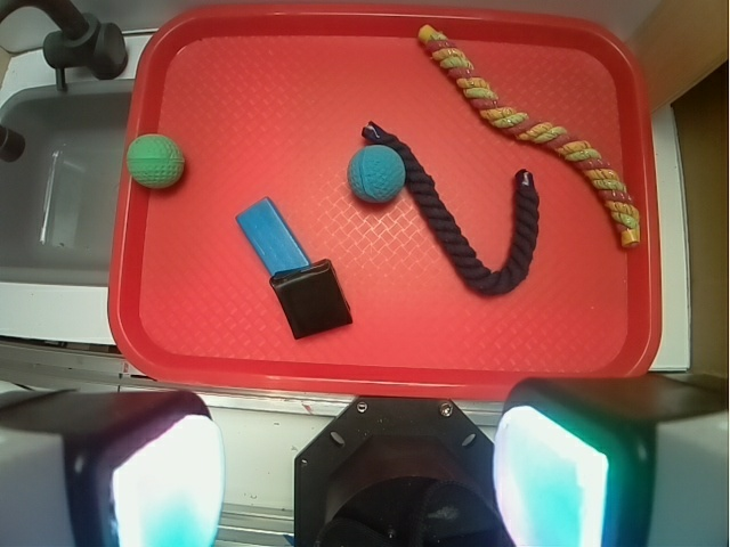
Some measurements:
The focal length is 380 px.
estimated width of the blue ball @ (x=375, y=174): 40 millimeters
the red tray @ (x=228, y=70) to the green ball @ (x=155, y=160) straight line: 107 millimeters
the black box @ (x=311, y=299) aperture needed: 43 millimeters
